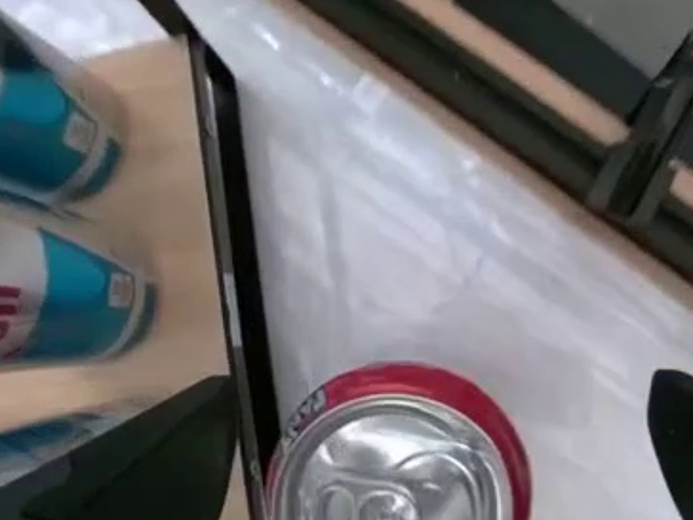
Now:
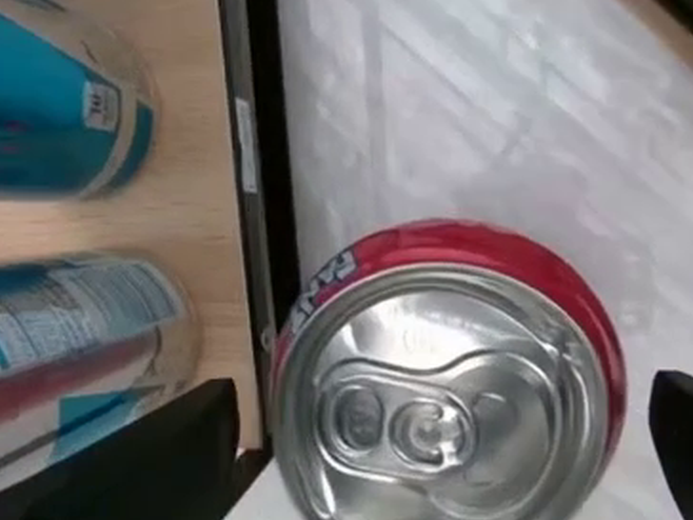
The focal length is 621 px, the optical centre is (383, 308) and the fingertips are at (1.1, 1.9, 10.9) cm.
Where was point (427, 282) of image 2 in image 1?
[378, 408]
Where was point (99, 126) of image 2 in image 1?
[119, 305]
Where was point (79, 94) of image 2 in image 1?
[105, 282]
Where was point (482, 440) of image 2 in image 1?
out of view
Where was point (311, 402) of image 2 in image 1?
[300, 504]
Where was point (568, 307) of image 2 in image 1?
[485, 417]
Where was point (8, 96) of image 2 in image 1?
[58, 290]
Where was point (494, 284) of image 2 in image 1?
[425, 407]
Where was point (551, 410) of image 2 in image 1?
[471, 493]
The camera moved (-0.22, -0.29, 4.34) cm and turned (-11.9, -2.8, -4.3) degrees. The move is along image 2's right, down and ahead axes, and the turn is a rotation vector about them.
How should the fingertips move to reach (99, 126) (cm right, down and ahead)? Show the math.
Same point in image 1: (119, 305)
Lens distortion: small
Without the rotation = (119, 305) rotated by (11.9, 2.8, 4.3) degrees = (154, 156)
Disparity in x = 154 - 99 = 55 px
Pixels from centre = 154 - 383 = -229 px
Depth = (focal length × move right - pixels from centre × move ahead) / disparity = (621 × (-0.22) - (-229) × 4.34) / 55 = (-136.62 - (-993.86)) / 55 = 857.24 / 55 = 15.6 cm
Right of the camera = (x - centre x) × depth / focal length = (99 - 383) × 15.6 / 621 = -7.1 cm
Down from the camera = (y - centre y) × depth / focal length = (126 - 308) × 15.6 / 621 = -4.6 cm
Offset = (right, down, depth) - fingertips = (-7.1, -4.6, 15.6) - (1.1, 1.9, 10.9) = (-8.2, -6.5, 4.7) cm
Between the fingers? no
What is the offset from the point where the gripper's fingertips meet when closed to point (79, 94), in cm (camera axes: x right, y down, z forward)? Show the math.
Same point in image 1: (105, 282)
Lens distortion: small
Without the rotation = (105, 282) rotated by (11.9, 2.8, 4.3) degrees = (140, 131)
Disparity in x = 140 - 79 = 61 px
Pixels from centre = 140 - 383 = -243 px
Depth = (focal length × move right - pixels from centre × move ahead) / disparity = (621 × (-0.22) - (-243) × 4.34) / 61 = (-136.62 - (-1054.62)) / 61 = 918 / 61 = 15.0 cm
Right of the camera = (x - centre x) × depth / focal length = (79 - 383) × 15.0 / 621 = -7.3 cm
Down from the camera = (y - centre y) × depth / focal length = (94 - 308) × 15.0 / 621 = -5.2 cm
Offset = (right, down, depth) - fingertips = (-7.3, -5.2, 15.0) - (1.1, 1.9, 10.9) = (-8.4, -7.1, 4.1) cm
Between the fingers? no
